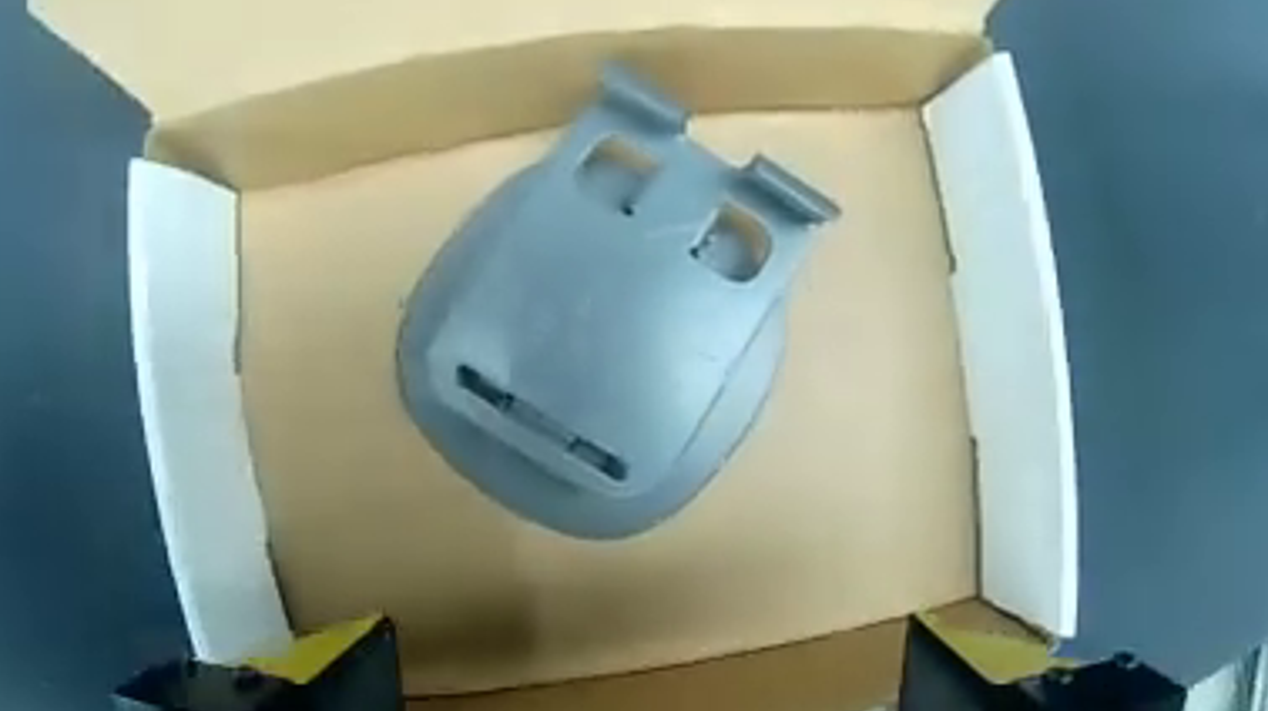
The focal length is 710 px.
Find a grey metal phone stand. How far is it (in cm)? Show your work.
Position in the image: (592, 343)
Edge pixels: (496, 497), (709, 152)
Apparent size = sqrt((709 - 496)^2 + (497 - 152)^2) = 405 px
Actual size ≈ 9.8 cm
Distance = focal length * actual size / apparent size = 710 * 9.8 / 405 = 17.2 cm
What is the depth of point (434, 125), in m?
0.156
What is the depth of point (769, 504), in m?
0.179
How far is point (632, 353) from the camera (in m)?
0.160
